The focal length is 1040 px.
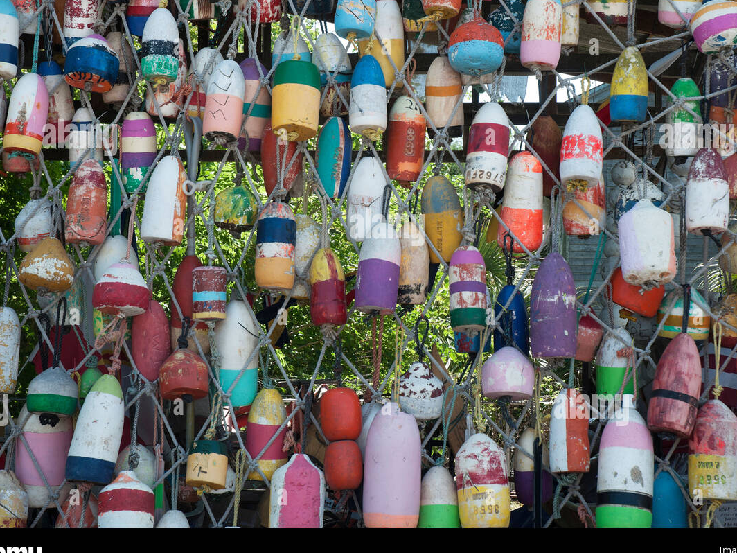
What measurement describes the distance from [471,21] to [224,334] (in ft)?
5.18

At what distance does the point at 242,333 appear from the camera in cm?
409

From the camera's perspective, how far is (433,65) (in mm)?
4252

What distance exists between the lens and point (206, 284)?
157 inches

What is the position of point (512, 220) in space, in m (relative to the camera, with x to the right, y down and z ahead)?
(0.57, -0.22, 4.09)

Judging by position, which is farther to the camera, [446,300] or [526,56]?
[446,300]

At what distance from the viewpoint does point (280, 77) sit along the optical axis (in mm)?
4073

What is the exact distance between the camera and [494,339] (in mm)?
4055

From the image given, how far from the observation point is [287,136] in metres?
4.13

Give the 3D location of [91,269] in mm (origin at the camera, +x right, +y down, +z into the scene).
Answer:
(-1138, -27, 4283)

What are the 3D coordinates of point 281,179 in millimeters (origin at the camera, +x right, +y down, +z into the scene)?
(-348, -390, 4146)

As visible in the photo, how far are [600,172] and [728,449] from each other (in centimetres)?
115

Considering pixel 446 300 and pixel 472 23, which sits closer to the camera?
pixel 472 23

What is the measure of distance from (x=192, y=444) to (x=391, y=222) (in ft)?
3.82

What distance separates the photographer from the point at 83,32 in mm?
4354

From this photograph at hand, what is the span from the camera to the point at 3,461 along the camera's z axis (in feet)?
13.8

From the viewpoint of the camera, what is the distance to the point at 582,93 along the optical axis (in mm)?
4161

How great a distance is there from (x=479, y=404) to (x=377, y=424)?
1.37ft

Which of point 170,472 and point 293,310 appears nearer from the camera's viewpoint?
point 170,472

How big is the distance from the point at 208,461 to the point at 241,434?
0.38m

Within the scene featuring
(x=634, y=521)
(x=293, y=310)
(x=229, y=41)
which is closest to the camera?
(x=634, y=521)

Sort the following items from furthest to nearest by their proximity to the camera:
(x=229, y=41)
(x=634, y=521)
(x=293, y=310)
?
1. (x=293, y=310)
2. (x=229, y=41)
3. (x=634, y=521)

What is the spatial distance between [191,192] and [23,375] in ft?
15.0
